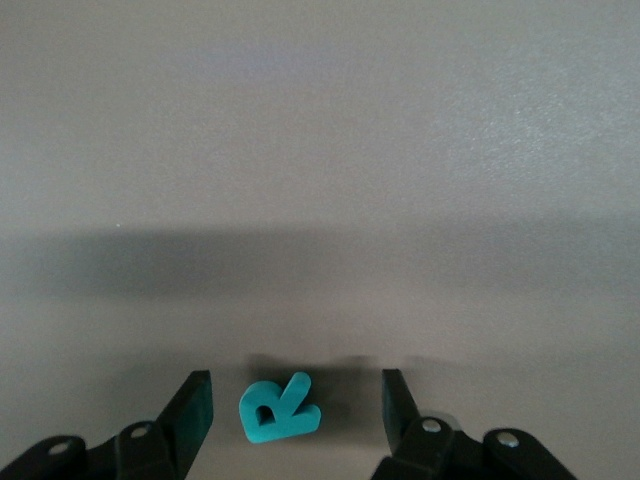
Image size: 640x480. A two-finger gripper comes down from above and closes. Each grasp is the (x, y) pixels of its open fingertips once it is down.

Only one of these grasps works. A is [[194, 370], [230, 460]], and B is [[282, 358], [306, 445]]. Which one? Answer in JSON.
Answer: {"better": "B", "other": "misses"}

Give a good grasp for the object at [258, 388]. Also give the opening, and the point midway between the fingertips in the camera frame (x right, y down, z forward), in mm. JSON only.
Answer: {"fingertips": [[266, 356], [293, 451]], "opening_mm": 47, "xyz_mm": [-19, 75, 177]}

